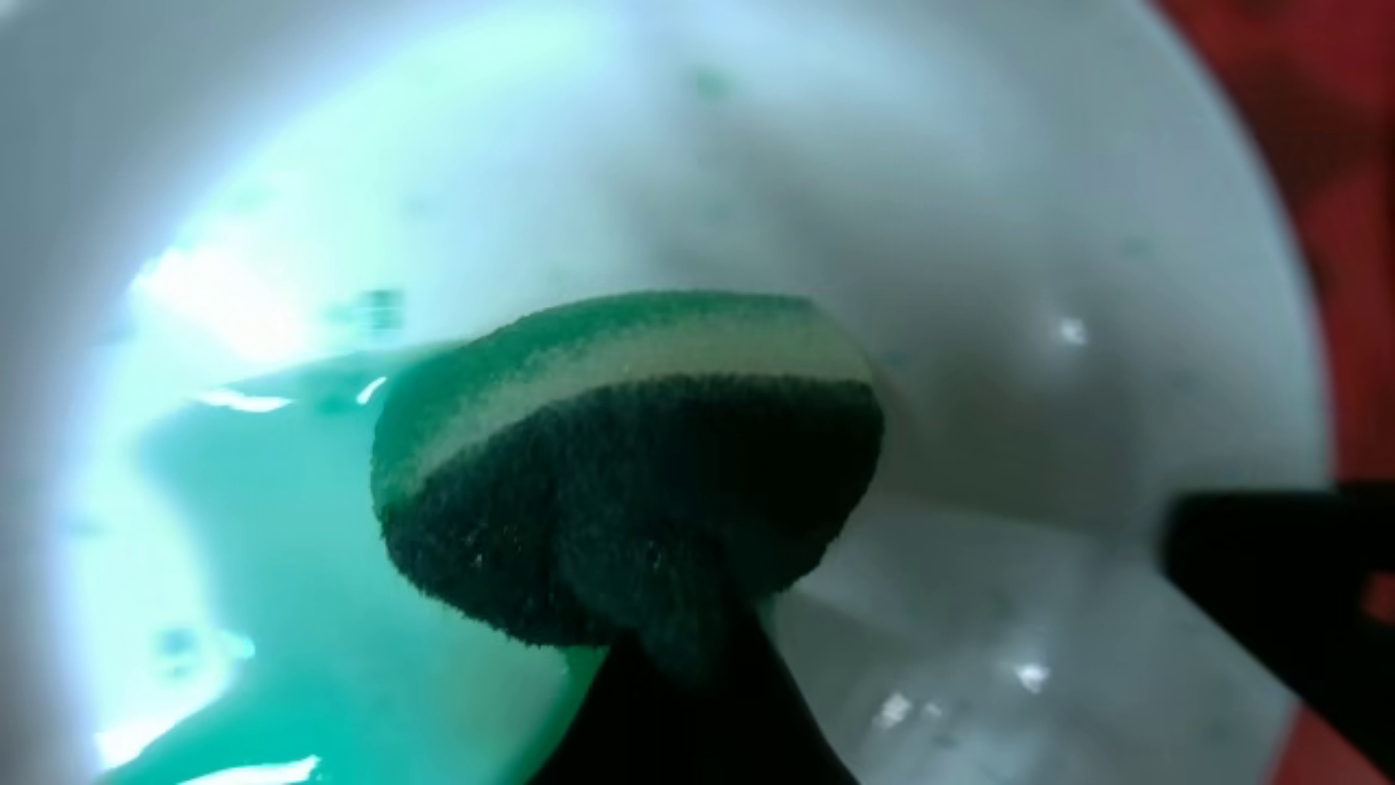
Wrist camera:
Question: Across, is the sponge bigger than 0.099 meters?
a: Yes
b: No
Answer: b

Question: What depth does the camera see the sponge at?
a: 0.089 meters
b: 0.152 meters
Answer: a

